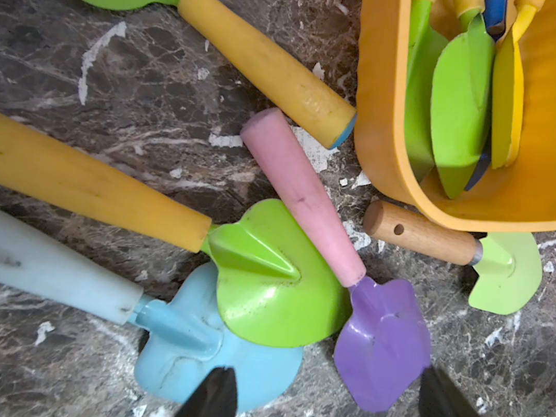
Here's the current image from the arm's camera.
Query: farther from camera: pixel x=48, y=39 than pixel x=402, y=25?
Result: yes
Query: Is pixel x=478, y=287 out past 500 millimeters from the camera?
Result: no
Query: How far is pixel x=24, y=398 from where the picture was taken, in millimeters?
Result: roughly 187 millimeters
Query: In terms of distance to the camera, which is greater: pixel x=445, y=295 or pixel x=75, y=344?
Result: pixel x=445, y=295
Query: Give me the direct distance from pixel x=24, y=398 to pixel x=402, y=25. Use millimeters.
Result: roughly 239 millimeters
